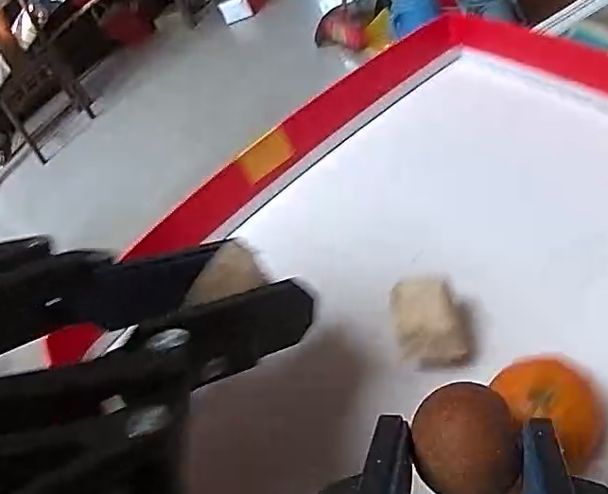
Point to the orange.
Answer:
(553,404)

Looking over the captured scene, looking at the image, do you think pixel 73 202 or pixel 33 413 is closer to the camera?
pixel 33 413

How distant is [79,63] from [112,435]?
13.577 ft

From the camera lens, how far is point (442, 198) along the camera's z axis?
0.232 m

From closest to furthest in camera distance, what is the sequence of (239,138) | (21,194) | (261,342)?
(261,342), (239,138), (21,194)

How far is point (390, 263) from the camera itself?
22.0 cm

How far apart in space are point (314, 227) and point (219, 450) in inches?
4.05

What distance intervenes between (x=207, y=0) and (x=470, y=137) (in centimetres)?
387.1

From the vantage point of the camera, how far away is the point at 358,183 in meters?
0.260

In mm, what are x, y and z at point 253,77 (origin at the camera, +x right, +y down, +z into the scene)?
(-234, -705, 2385)

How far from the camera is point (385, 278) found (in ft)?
0.708

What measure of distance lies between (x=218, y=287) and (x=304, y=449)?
62mm

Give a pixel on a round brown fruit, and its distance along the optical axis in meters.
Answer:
(466, 443), 0.105 meters

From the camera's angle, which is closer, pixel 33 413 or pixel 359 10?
pixel 33 413

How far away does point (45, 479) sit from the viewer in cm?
8.5

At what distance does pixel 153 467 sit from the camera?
0.317ft

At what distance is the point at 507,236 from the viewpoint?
20.4 cm

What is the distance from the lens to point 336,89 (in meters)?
0.274

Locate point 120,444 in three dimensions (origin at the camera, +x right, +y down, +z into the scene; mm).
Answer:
(-34, 33, 94)
